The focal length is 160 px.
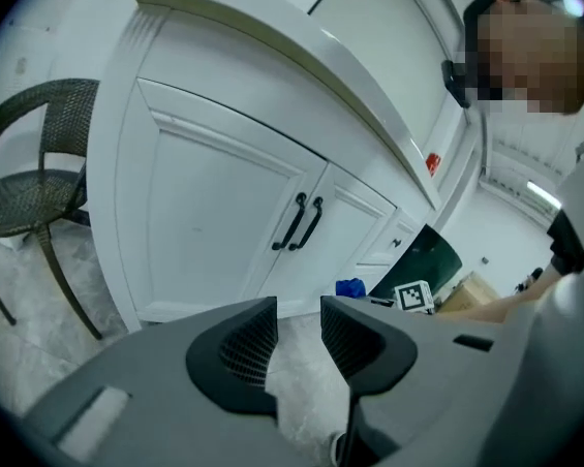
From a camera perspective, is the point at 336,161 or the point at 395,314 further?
the point at 336,161

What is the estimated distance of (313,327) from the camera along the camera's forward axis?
0.695 m

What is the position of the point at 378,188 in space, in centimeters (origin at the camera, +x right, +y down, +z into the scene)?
(20.3, -10.4, 32.3)

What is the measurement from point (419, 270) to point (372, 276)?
424 mm

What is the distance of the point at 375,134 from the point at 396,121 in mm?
46

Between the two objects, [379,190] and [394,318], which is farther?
[379,190]

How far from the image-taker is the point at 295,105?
0.170 metres

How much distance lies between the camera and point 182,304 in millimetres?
313

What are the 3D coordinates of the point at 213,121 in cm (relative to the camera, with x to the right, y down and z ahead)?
(-9.6, -13.2, 15.0)

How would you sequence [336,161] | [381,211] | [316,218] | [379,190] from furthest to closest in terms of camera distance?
[381,211]
[379,190]
[316,218]
[336,161]

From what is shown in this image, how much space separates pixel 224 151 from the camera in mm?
178

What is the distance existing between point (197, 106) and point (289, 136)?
0.409ft

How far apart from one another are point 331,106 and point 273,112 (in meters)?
0.089

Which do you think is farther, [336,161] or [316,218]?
[316,218]

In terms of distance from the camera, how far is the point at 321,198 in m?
0.279

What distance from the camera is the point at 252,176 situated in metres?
0.214

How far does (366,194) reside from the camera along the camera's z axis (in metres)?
0.320

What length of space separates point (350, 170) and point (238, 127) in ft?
0.679

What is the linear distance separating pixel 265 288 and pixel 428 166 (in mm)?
783

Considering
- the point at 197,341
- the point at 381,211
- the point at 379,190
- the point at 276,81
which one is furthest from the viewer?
the point at 381,211

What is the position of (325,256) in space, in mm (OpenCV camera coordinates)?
(86, 61, 400)

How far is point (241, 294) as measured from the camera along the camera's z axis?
36.6cm

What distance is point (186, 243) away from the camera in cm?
23.4
